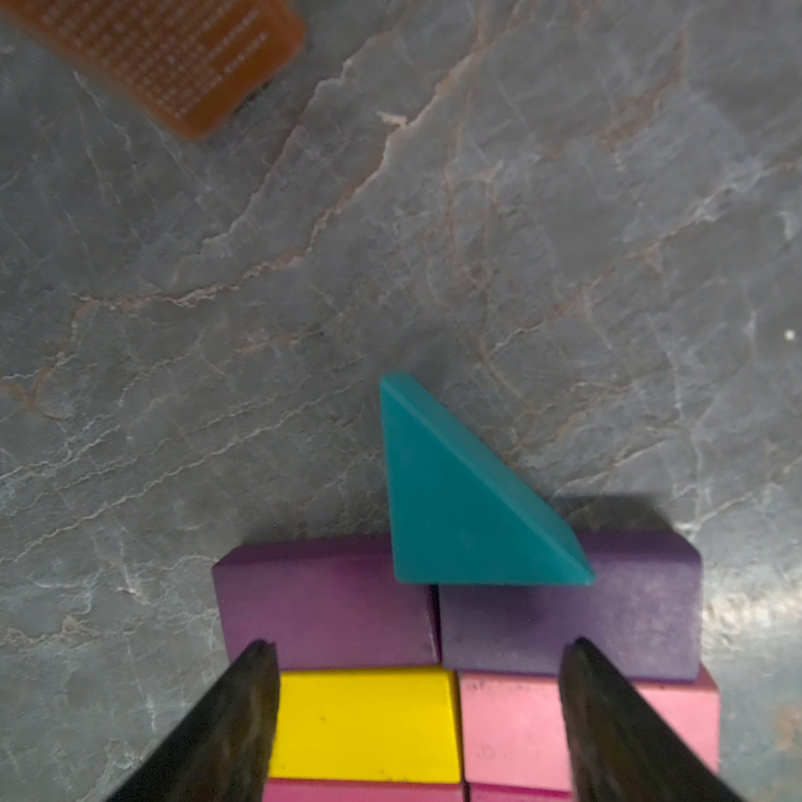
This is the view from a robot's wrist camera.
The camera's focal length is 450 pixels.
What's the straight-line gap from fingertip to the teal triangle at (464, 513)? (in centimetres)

3.1 centimetres from the fingertips.

